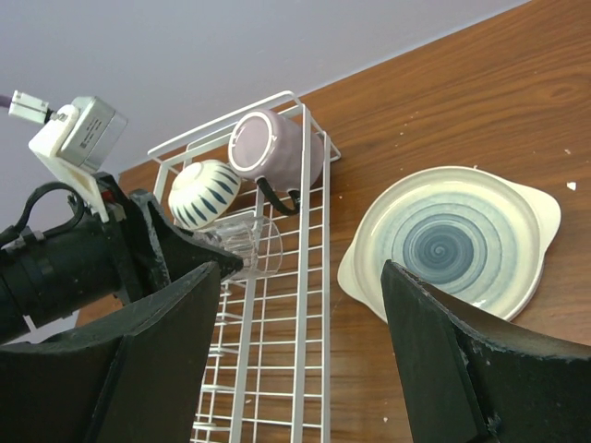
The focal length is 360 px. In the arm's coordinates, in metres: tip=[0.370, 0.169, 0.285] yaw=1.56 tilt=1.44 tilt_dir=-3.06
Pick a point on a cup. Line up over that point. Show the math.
Cup: at (265, 149)
Where the gripper would land: (450, 367)
Gap right in the picture ≈ -0.119 m
Gap up in the picture ≈ 0.214 m
Picture right, in the arm's axes = (cos(yaw), sin(yaw)) = (cos(1.56), sin(1.56)) = (0.011, 1.000)
Picture up, in the arm's axes = (-sin(yaw), cos(yaw)) = (-1.000, 0.011)
Move = gap right × picture right + gap up × picture up = -0.119 × (0.011, 1.000) + 0.214 × (-1.000, 0.011) = (-0.215, -0.117) m
Goal = tip + move = (0.370, 0.169) + (-0.215, -0.117) = (0.155, 0.052) m
Distance to move = √((-0.215)² + (-0.117)²) = 0.245 m
Lined up before the move (within 0.02 m)? 0.245 ≥ 0.02, so no
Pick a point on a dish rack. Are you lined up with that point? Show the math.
Dish rack: at (265, 389)
Where the gripper would land: (450, 367)
Gap right in the picture ≈ -0.213 m
Gap up in the picture ≈ -0.008 m
Picture right, in the arm's axes = (cos(yaw), sin(yaw)) = (cos(1.56), sin(1.56)) = (0.011, 1.000)
Picture up, in the arm's axes = (-sin(yaw), cos(yaw)) = (-1.000, 0.011)
Move = gap right × picture right + gap up × picture up = -0.213 × (0.011, 1.000) + (-0.008) × (-1.000, 0.011) = (0.006, -0.213) m
Goal = tip + move = (0.370, 0.169) + (0.006, -0.213) = (0.376, -0.044) m
Distance to move = √(0.006² + (-0.213)²) = 0.213 m
Lined up (within 0.02 m)? 0.213 ≥ 0.02, so no
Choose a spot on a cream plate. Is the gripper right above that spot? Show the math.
Cream plate: at (473, 231)
Where the gripper would land: (450, 367)
Gap right in the picture ≈ 0.051 m
Gap up in the picture ≈ 0.126 m
Picture right, in the arm's axes = (cos(yaw), sin(yaw)) = (cos(1.56), sin(1.56)) = (0.011, 1.000)
Picture up, in the arm's axes = (-sin(yaw), cos(yaw)) = (-1.000, 0.011)
Move = gap right × picture right + gap up × picture up = 0.051 × (0.011, 1.000) + 0.126 × (-1.000, 0.011) = (-0.125, 0.052) m
Goal = tip + move = (0.370, 0.169) + (-0.125, 0.052) = (0.245, 0.221) m
Distance to move = √((-0.125)² + 0.052²) = 0.135 m
Lined up (within 0.02 m)? 0.135 ≥ 0.02, so no
